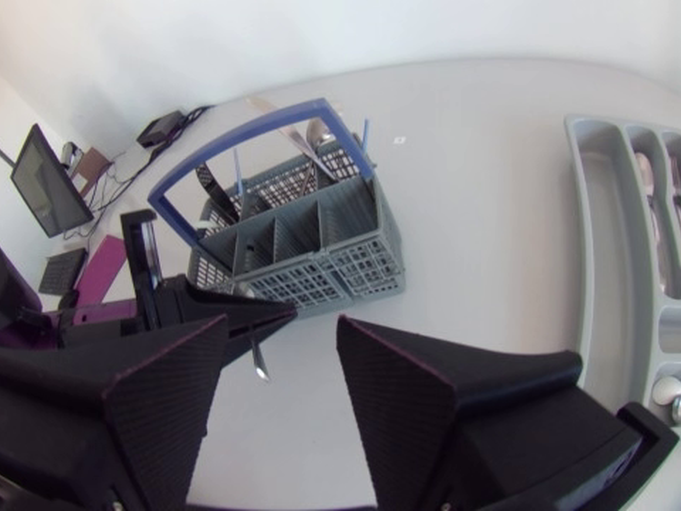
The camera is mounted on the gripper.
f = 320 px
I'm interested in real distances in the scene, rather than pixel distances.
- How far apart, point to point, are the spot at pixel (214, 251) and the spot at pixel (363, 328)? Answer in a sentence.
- I'd say 12.8 inches.
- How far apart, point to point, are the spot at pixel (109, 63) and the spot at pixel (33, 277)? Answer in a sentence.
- I'd say 81.0 inches.
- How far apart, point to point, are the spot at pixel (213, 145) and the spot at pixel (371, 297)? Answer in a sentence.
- I'd say 8.9 inches.
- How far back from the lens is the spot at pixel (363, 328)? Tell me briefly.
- About 3.5 inches from the camera.
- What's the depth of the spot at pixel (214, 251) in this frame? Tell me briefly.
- Roughly 14.7 inches.
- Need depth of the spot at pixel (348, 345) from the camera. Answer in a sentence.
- Its depth is about 3.9 inches.
